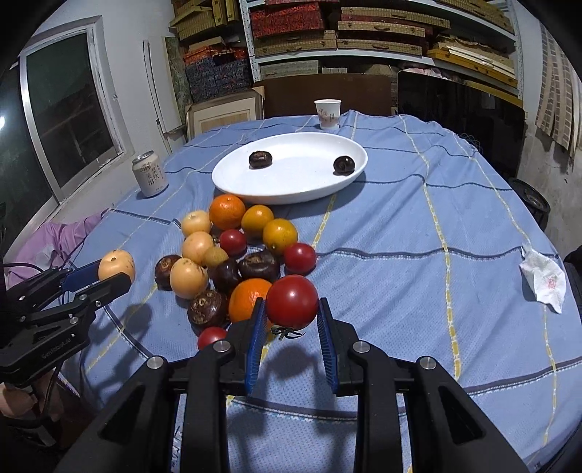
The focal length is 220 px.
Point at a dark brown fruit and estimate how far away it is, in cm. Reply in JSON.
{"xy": [162, 268], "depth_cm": 22.0}
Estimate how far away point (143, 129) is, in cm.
112.1
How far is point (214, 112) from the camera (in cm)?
132.3
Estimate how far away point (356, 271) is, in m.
0.213
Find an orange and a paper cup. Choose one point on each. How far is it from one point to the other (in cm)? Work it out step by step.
Orange: at (243, 298), depth ≈ 15.9 cm
Paper cup: at (328, 107), depth ≈ 50.2 cm
Gap in the image plane ≈ 42.8 cm
Depth gap = 50.2 - 15.9 = 34.3 cm
Straight-line distance = √(gap in the image plane² + depth gap²) = √(42.8² + 34.3²) = 54.8 cm
